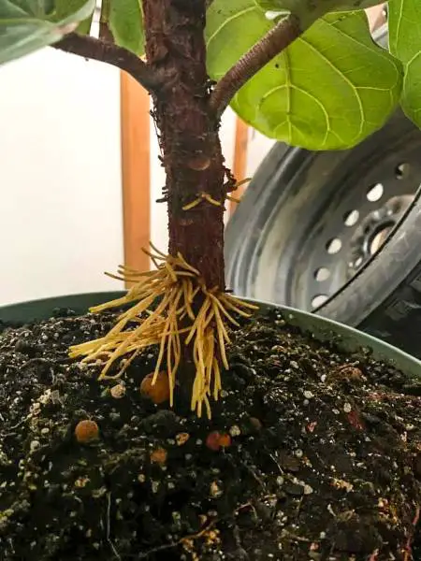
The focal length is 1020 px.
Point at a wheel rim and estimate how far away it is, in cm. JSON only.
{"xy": [355, 231], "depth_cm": 173.4}
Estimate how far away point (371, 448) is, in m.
1.083
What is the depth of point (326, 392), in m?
1.127
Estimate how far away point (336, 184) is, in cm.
174.4
